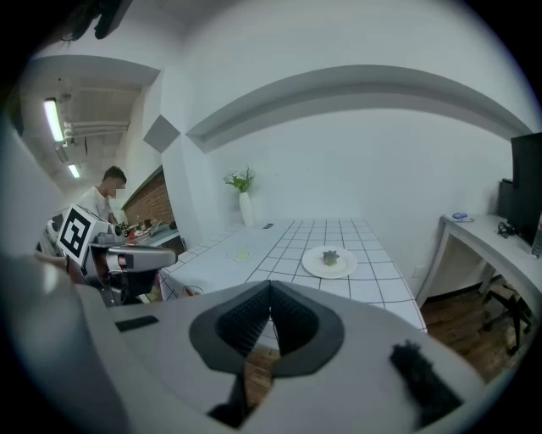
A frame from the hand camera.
Depth of the slim white vase seen at (245, 209) from the viewer? (in inches) Just the number.
29.7
Please estimate how far the point at (251, 197) lies from the point at (275, 138). (in inches) Just the number.
15.1
how far apart the point at (271, 178) and the slim white vase seen at (245, 209)
(in inches) Just the number.
9.5
In this picture, how far from the camera is the point at (270, 172)? (in inches) Just the number.
28.0
